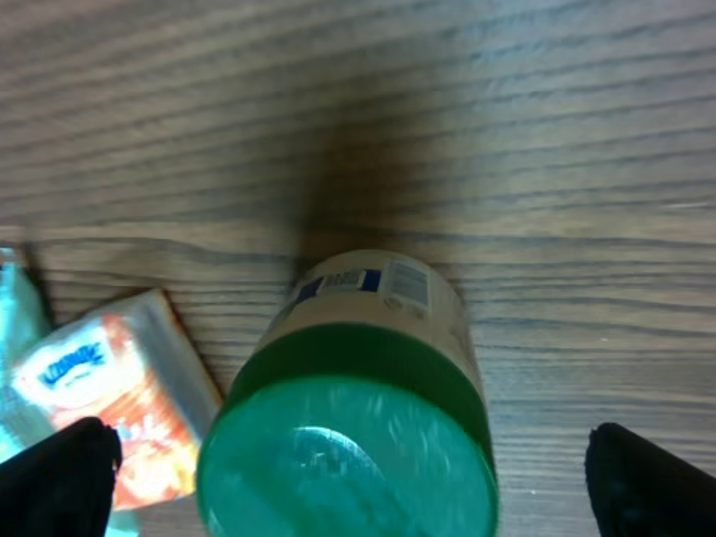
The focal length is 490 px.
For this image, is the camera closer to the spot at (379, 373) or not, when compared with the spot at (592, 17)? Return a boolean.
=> true
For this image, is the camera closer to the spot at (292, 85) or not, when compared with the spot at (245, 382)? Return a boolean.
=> false
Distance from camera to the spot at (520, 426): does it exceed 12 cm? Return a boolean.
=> true
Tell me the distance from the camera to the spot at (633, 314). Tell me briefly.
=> Around 17.0 cm.
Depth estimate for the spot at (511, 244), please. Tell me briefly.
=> Close to 16.7 cm.
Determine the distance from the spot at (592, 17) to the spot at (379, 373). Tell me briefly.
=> The distance is about 12.3 cm.
